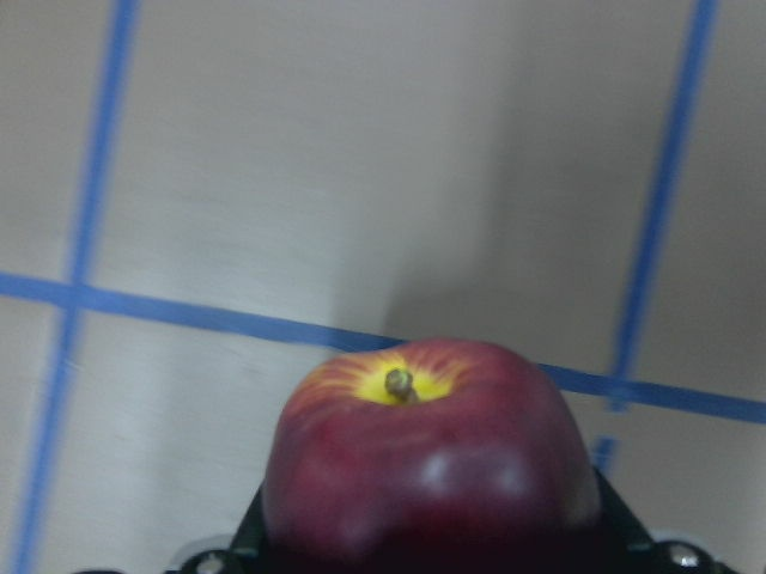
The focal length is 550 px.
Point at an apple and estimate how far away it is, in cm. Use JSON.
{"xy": [429, 451], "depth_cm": 13.6}
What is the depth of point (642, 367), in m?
0.24
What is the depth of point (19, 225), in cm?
23.4
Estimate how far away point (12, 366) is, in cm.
23.7
